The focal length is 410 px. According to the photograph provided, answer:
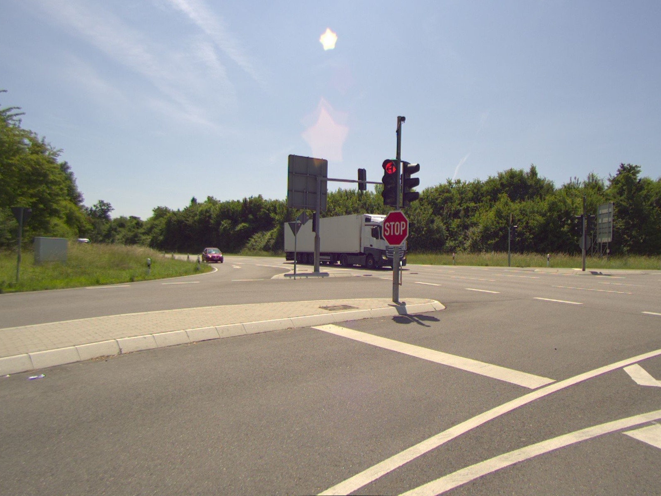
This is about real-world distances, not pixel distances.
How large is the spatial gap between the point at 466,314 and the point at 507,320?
1.04 m

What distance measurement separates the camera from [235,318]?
759cm

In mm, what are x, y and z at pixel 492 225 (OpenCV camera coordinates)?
(20042, -2637, 49518)

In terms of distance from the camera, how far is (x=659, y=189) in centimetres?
4570

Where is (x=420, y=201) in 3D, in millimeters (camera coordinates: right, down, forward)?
(13313, -6677, 59734)

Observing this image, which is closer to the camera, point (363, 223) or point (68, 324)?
point (68, 324)

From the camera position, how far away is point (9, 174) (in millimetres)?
23371

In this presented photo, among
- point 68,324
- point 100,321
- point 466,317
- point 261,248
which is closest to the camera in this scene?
point 68,324

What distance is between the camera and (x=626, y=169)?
49.6 meters

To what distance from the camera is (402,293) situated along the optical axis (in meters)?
13.0

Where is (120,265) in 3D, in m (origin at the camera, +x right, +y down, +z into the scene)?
(-11.29, 0.91, 22.42)

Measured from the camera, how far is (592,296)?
483 inches

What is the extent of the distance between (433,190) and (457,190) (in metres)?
4.11

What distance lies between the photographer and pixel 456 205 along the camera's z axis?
56466mm

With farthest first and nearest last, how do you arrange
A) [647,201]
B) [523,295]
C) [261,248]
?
[261,248] > [647,201] > [523,295]

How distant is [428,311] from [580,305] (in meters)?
4.35

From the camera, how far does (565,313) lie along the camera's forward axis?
369 inches

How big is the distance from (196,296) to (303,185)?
535 inches

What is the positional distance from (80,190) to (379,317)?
6647 centimetres

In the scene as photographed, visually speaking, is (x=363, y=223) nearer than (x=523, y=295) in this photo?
No

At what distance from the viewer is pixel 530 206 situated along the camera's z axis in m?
49.5

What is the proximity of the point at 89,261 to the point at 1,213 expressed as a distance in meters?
4.10

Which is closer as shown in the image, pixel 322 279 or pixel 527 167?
pixel 322 279
